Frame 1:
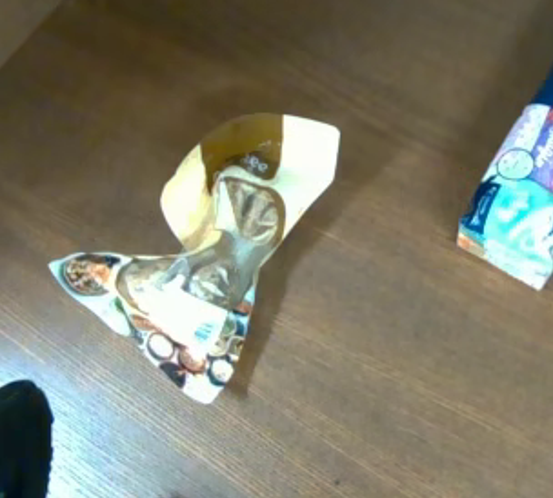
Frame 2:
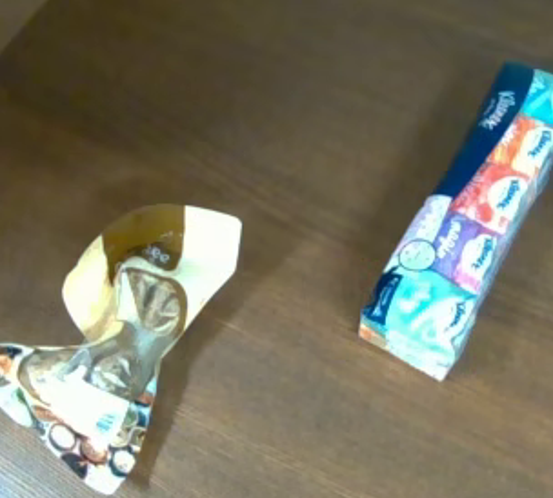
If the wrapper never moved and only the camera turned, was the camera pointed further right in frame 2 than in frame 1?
Yes
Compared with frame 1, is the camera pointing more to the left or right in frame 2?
Right
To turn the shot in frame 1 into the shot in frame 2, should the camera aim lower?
No
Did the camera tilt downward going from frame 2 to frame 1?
Yes
